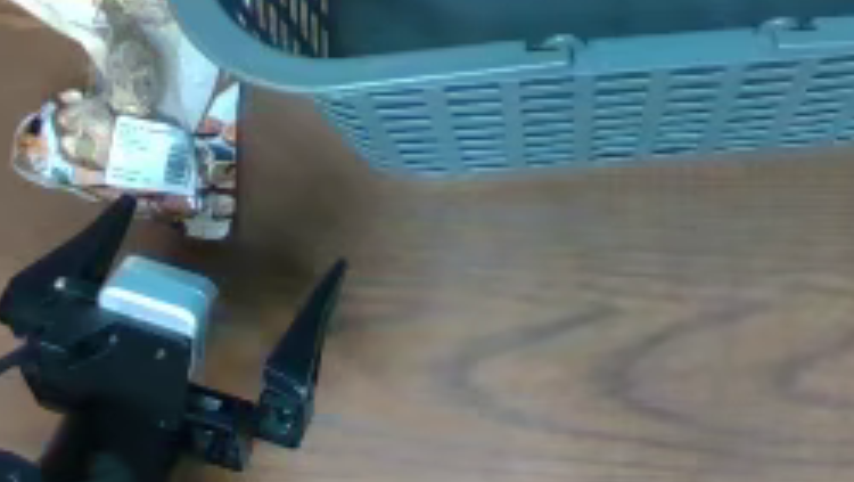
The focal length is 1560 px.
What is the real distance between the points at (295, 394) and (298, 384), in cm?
0.8
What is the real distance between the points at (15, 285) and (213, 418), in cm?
10.7
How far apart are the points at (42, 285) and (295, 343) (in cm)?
11.4
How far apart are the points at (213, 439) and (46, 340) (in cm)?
8.5
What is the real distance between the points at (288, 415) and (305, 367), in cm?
2.5
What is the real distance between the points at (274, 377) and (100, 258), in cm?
12.0
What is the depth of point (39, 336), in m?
0.68
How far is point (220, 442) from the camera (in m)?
0.70
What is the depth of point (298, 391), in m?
0.69
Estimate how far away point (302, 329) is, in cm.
71.4
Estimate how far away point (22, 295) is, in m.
0.69
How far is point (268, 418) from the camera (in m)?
0.71
